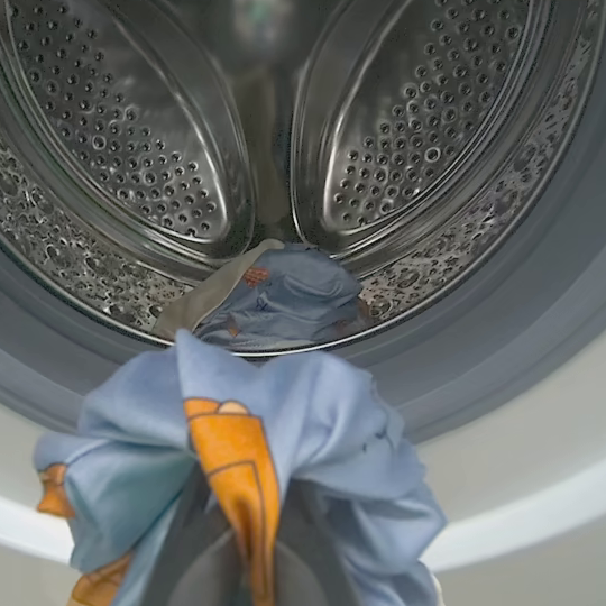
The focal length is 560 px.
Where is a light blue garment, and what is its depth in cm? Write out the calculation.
Location: (299, 308)
Opposite edges: (219, 305), (360, 286)
Size in pixels = sqrt((360 - 219)**2 + (305 - 286)**2) = 142 px
Actual size ~ 10.2 cm
Depth = focal length * actual size / size in pixels = 560 * 10.2 / 142 = 40.2 cm
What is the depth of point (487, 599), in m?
0.34
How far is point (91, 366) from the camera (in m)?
0.30
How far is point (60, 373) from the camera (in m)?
0.27
